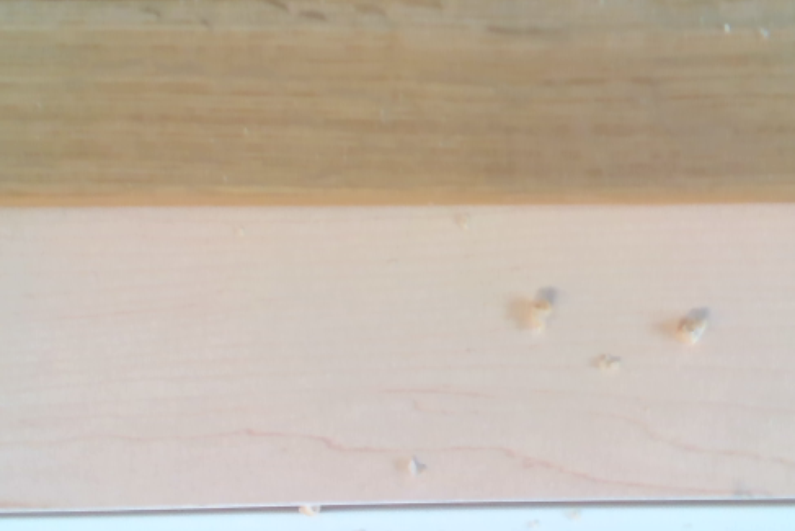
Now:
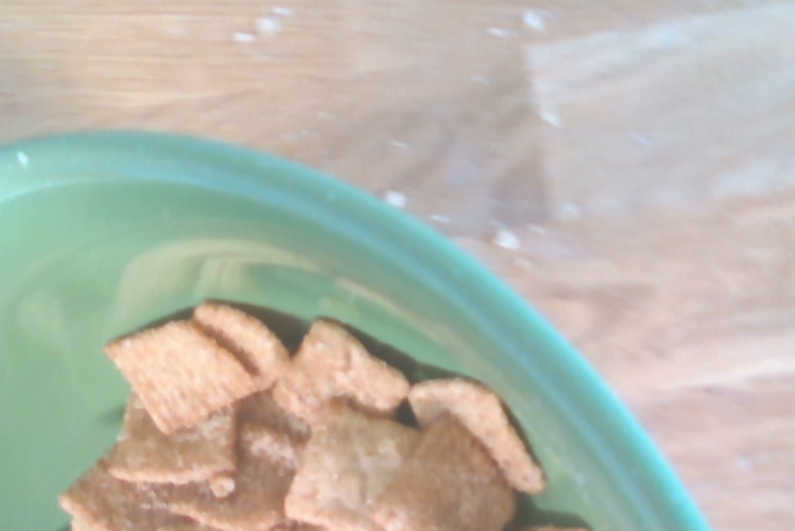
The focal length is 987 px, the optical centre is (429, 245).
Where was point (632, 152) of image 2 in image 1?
out of view
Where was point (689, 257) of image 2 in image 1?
out of view
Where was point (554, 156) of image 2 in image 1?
out of view
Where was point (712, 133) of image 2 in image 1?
out of view
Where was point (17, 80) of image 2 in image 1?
out of view
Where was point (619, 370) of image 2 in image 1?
out of view
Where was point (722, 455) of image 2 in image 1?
out of view
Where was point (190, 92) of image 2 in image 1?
out of view
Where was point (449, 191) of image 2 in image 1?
out of view
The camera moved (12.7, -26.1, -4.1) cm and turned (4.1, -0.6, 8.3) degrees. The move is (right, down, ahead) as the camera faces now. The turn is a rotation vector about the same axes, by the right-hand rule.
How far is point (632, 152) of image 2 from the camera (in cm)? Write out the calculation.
Same point in image 1: out of view, so can't triangulate
Estimated depth: about 27.4 cm
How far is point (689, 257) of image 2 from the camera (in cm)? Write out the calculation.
Same point in image 1: out of view, so can't triangulate
Estimated depth: about 27.0 cm
